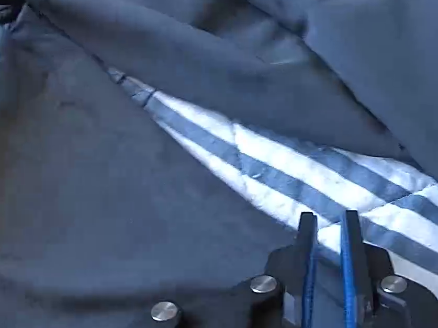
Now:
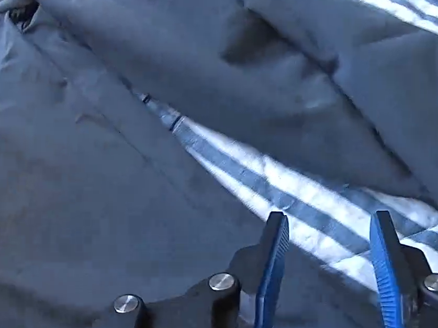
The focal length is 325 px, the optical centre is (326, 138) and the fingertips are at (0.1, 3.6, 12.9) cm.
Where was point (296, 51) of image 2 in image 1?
[265, 17]
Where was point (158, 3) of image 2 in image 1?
out of view
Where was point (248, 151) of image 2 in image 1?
[218, 119]
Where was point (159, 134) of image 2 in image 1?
[133, 112]
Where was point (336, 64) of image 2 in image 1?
[305, 25]
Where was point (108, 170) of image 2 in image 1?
[86, 153]
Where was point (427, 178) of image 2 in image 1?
[406, 137]
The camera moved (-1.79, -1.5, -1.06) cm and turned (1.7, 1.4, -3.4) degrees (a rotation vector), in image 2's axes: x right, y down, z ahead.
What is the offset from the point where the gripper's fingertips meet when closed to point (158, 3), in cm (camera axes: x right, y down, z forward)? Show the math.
Same point in image 1: out of view, so can't triangulate
Depth ≈ 20.1 cm
Right of the camera ≈ -12.4 cm
Down from the camera ≈ -10.0 cm
Offset = (right, down, depth) - fingertips = (-12.4, -10.0, 20.1) - (0.1, 3.6, 12.9) = (-12.5, -13.6, 7.2) cm
Between the fingers? no
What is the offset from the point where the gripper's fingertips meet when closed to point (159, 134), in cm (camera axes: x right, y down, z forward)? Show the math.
Same point in image 1: (133, 112)
Lens distortion: too large to triangulate
Depth ≈ 16.9 cm
Right of the camera ≈ -9.6 cm
Down from the camera ≈ -0.2 cm
Offset = (right, down, depth) - fingertips = (-9.6, -0.2, 16.9) - (0.1, 3.6, 12.9) = (-9.7, -3.8, 4.0) cm
Between the fingers? no
